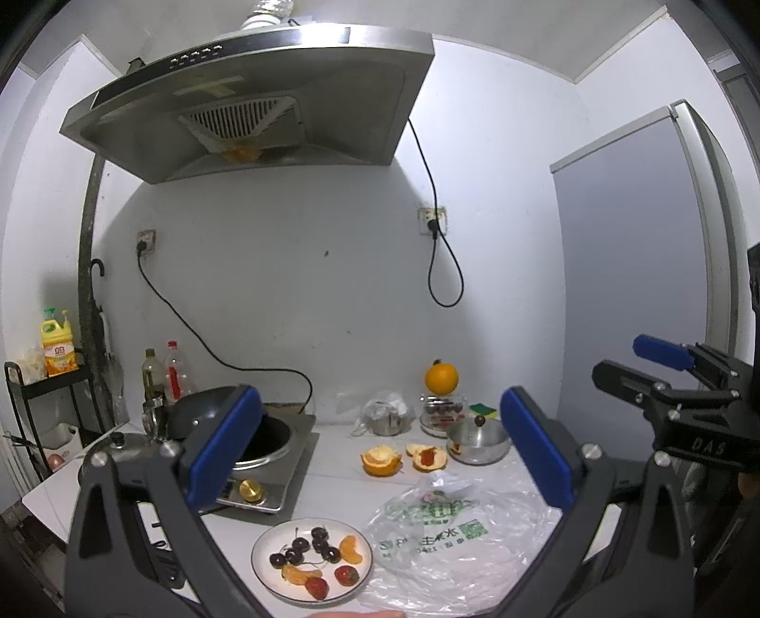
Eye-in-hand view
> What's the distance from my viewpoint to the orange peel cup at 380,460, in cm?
59.4 cm
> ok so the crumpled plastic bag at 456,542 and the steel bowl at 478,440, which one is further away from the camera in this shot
The steel bowl
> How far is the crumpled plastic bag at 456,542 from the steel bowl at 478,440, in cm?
29.6 cm
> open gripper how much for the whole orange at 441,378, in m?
0.096 m
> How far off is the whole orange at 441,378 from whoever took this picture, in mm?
758 mm
